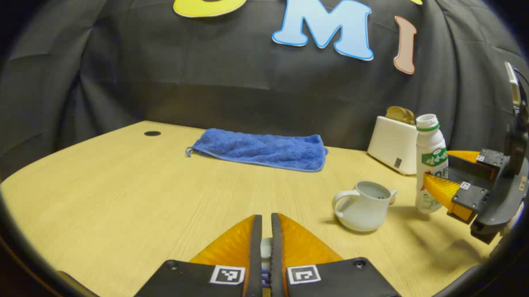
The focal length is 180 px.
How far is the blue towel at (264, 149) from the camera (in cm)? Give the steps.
Actual size ≈ 37.2 cm
Edges: (192, 145), (325, 154)
Size in the image = sqrt((325 - 192)^2 + (154 - 145)^2) = 133 px
Distance = focal length * actual size / size in the image = 180 * 37.2 / 133 = 50.3 cm
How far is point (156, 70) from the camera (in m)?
0.596
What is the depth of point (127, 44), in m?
0.537
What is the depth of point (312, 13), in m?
0.551
